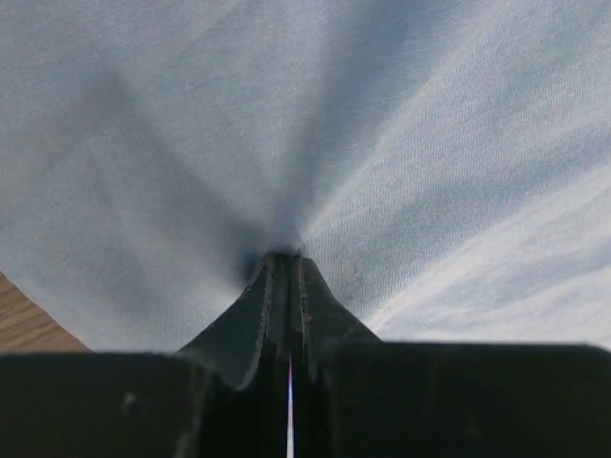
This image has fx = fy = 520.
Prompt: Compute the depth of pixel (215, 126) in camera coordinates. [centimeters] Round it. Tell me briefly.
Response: Seen from the camera, pixel (215, 126) lies at a depth of 11 cm.

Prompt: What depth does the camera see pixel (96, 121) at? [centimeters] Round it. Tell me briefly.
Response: The distance from the camera to pixel (96, 121) is 11 cm.

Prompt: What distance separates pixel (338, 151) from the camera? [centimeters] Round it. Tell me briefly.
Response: From the viewpoint of this photo, pixel (338, 151) is 12 cm away.

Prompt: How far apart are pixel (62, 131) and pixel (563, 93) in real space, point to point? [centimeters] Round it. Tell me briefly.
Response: Measured in 3D, the distance from pixel (62, 131) to pixel (563, 93) is 12 cm.

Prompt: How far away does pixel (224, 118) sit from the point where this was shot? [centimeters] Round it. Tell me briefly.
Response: Relative to the camera, pixel (224, 118) sits at a depth of 11 cm.

